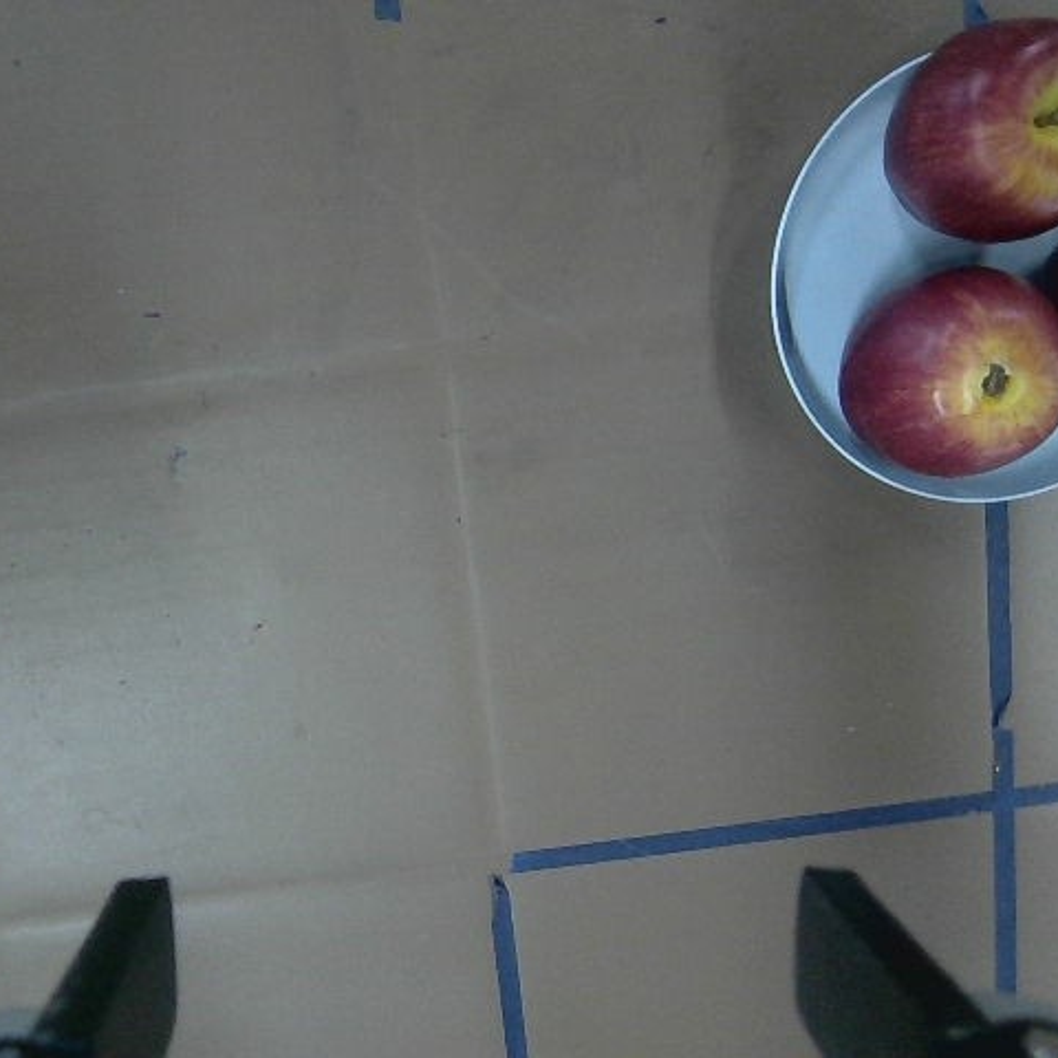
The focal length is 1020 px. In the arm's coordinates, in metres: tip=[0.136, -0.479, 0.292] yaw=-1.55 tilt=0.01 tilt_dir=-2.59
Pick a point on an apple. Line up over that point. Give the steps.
Apple: at (959, 373)
Spot straight below the gripper: (432, 587)
Gap right in the image ≈ 0.191 m
Gap up in the image ≈ 0.087 m
Image right, in the arm's axes = (cos(yaw), sin(yaw)) = (cos(-1.55), sin(-1.55)) = (0.021, -1.000)
Image up, in the arm's axes = (-sin(yaw), cos(yaw)) = (1.000, 0.021)
Move = gap right × image right + gap up × image up = 0.191 × (0.021, -1.000) + 0.087 × (1.000, 0.021) = (0.091, -0.189) m
New position = tip + move = (0.136, -0.479) + (0.091, -0.189) = (0.227, -0.668) m
Distance to move = √(0.091² + (-0.189)²) = 0.210 m
Already lined up (within 0.02 m)? 0.210 ≥ 0.02, so no
